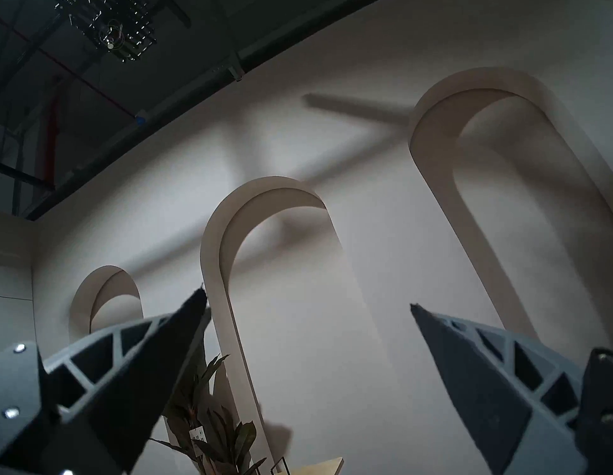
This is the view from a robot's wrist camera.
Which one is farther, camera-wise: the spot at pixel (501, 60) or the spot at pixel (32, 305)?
spot at pixel (32, 305)

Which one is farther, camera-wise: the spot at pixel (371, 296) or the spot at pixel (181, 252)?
spot at pixel (181, 252)

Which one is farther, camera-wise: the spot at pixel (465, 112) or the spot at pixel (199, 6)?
spot at pixel (199, 6)

